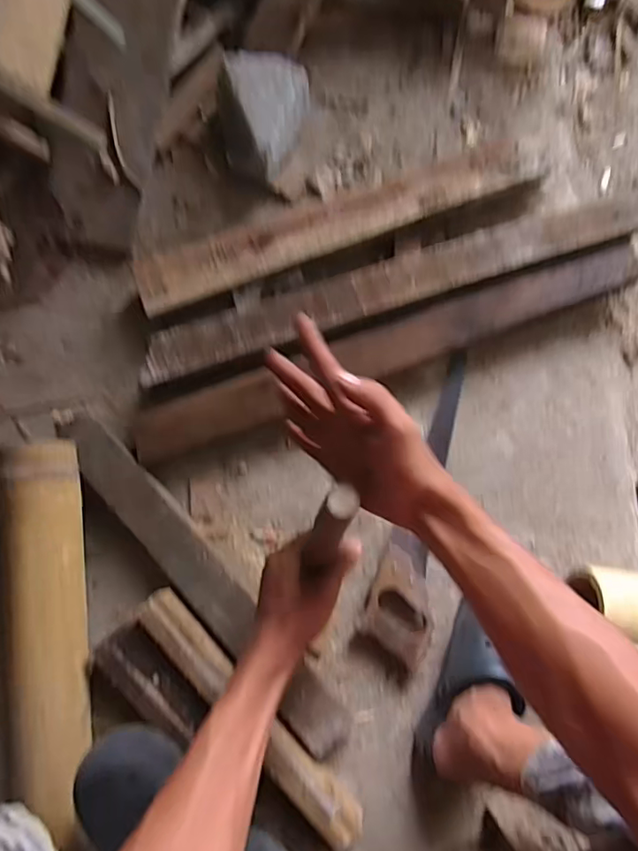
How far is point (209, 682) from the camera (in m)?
0.635
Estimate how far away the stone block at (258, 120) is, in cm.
73.6
